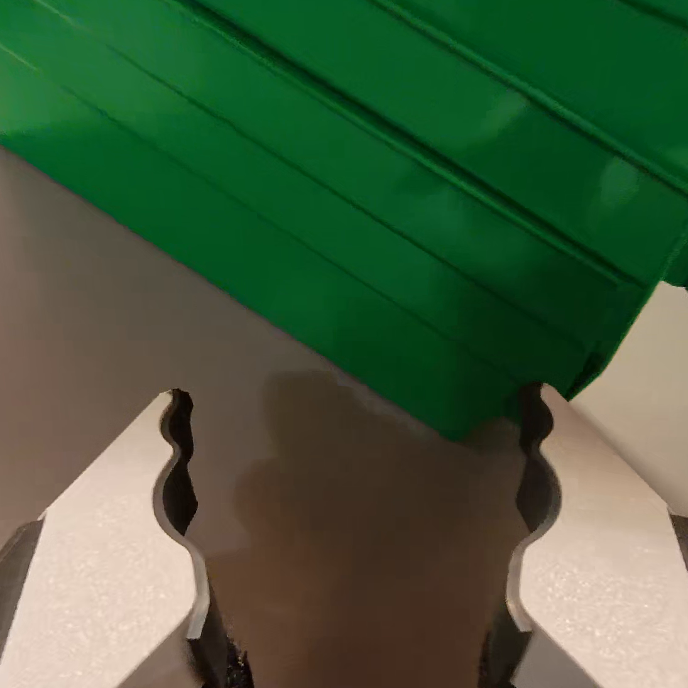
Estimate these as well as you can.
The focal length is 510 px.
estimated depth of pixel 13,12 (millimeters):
205
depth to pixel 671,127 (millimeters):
117
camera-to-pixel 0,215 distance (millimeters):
232
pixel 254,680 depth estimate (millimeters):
132
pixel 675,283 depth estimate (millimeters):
142
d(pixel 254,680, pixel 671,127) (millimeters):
173
